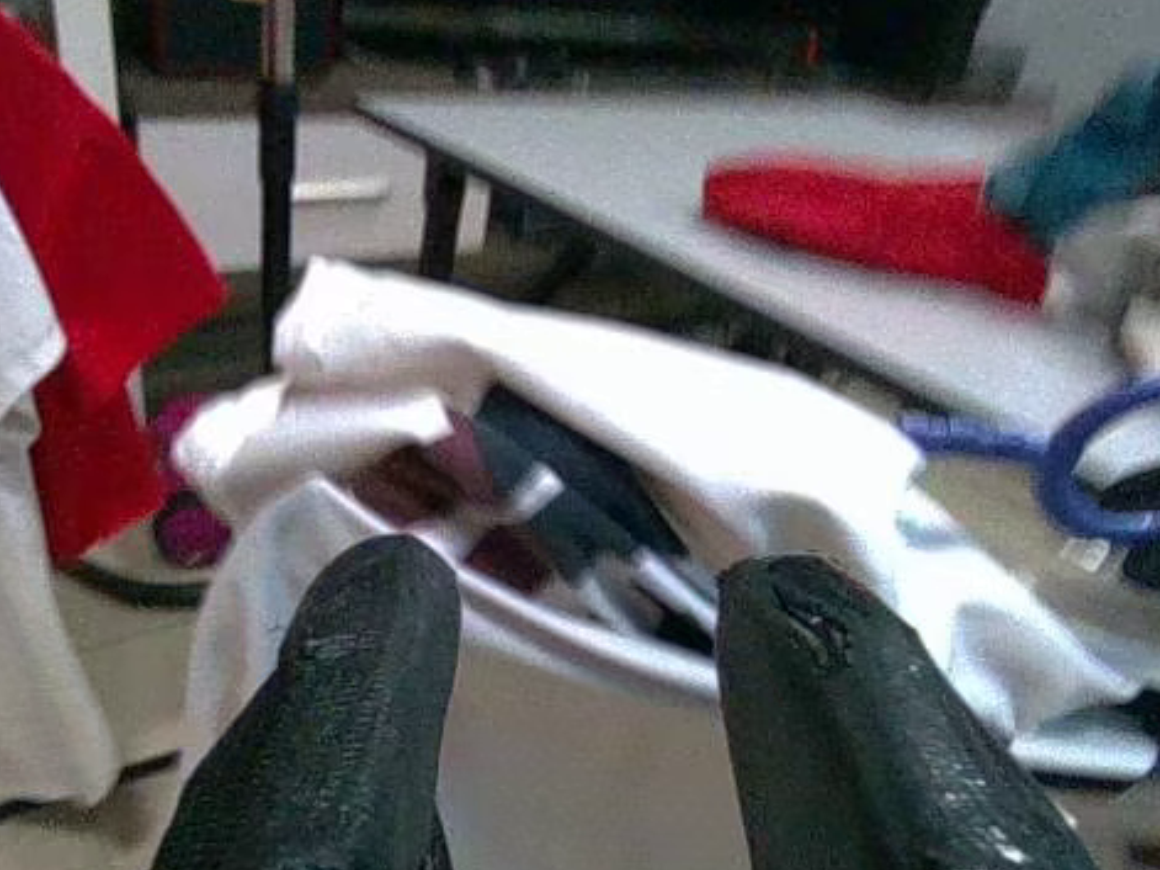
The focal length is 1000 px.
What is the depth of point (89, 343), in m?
0.579
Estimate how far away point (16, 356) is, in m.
0.554
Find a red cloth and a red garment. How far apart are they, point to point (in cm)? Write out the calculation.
Red cloth: pixel (868, 215), depth ~ 59.4 cm
Red garment: pixel (129, 277), depth ~ 57.1 cm
Offset across the image ~ 43.6 cm
Depth offset = 59.4 - 57.1 = 2.3 cm
Distance = sqrt(offset across the image**2 + depth offset**2) = sqrt(43.6**2 + 2.3**2) = 43.7 cm
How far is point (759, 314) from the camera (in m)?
0.549
